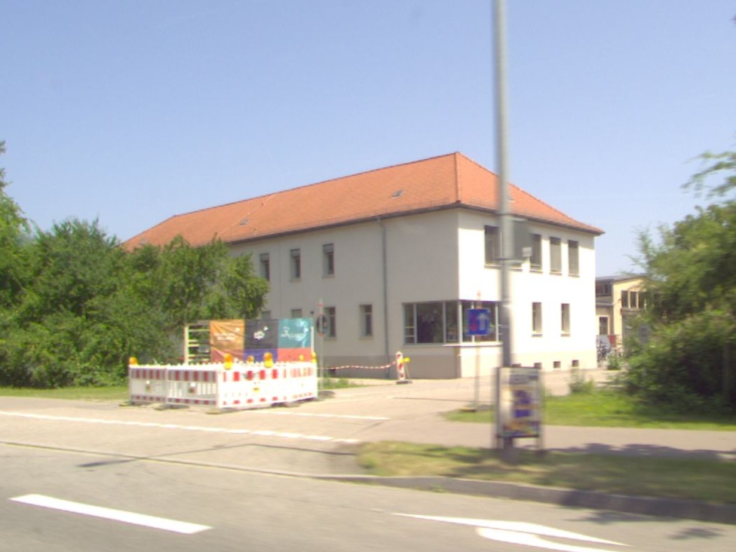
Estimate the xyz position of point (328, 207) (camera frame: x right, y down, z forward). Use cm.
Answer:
(-232, -407, 4813)

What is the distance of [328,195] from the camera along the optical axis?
2007 inches

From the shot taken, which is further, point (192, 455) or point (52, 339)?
point (52, 339)

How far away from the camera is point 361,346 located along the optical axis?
136 feet

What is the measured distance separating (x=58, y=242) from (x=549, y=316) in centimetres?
2522

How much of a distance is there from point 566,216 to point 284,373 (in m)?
30.1

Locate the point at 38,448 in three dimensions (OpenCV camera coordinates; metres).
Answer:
(-5.36, 2.76, 13.00)

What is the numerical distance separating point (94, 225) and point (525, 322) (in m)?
21.8

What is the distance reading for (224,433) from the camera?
46.4 feet

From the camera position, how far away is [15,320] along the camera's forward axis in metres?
35.5

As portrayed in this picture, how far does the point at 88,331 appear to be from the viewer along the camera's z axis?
1262 inches

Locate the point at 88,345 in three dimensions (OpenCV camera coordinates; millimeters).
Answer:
(-10991, 2747, 31640)

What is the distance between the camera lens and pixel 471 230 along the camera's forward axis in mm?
37281

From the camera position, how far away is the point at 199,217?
210ft

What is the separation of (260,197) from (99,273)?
27.0 metres

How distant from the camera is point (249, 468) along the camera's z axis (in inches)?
402

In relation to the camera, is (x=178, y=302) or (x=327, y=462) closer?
(x=327, y=462)

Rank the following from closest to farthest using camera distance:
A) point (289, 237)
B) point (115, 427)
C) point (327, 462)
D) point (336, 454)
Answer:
point (327, 462) → point (336, 454) → point (115, 427) → point (289, 237)

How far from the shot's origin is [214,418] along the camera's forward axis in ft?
56.2

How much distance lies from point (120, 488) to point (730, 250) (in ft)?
38.5

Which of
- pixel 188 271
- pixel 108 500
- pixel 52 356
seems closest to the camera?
pixel 108 500

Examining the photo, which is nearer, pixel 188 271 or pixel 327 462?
pixel 327 462

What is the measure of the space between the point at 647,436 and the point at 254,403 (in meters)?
12.2
